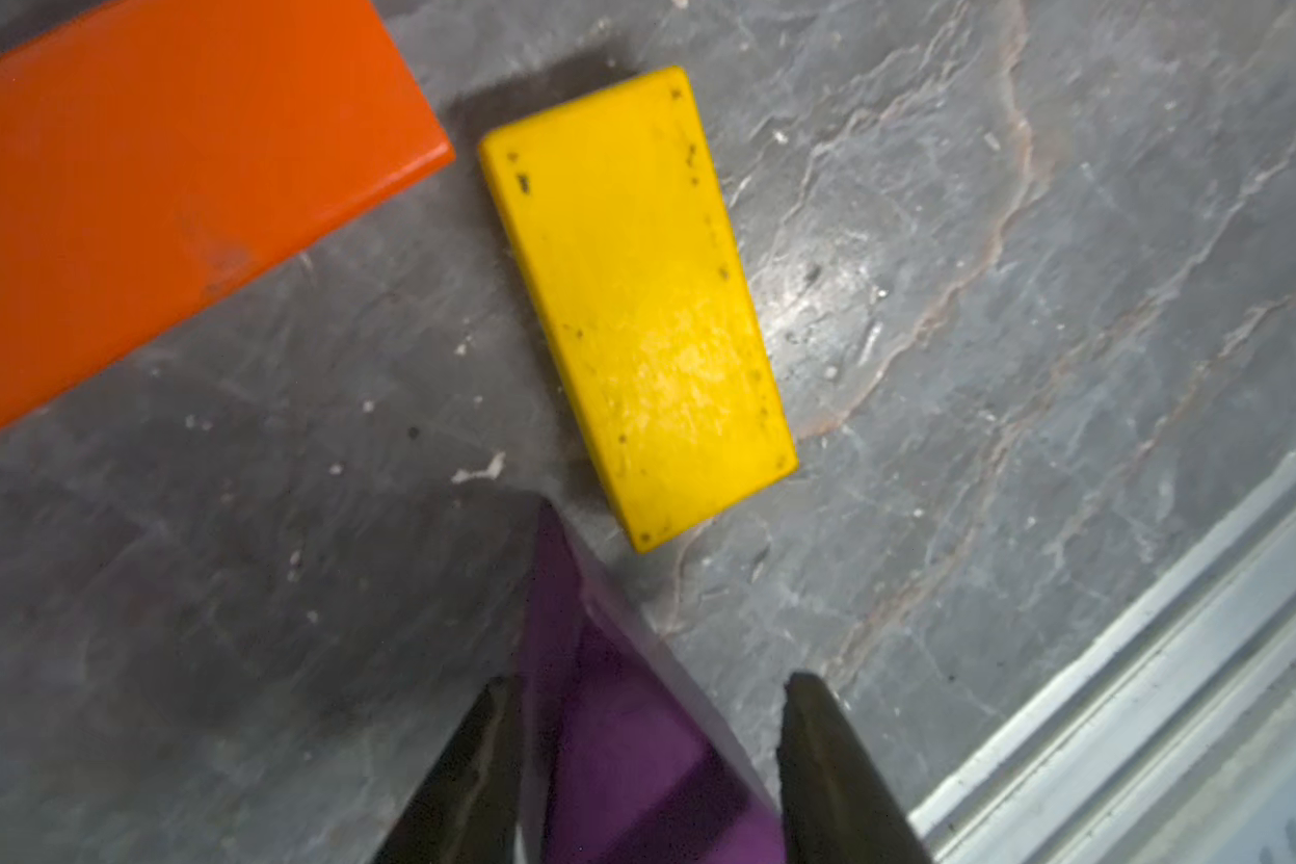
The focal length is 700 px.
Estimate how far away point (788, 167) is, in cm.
11.5
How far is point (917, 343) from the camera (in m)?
0.13
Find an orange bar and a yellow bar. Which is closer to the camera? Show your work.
Orange bar: at (94, 171), depth ≈ 7.3 cm
Yellow bar: at (636, 303), depth ≈ 9.5 cm
Comparison: 7.3 < 9.5
Answer: orange bar
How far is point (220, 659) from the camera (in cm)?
10.0
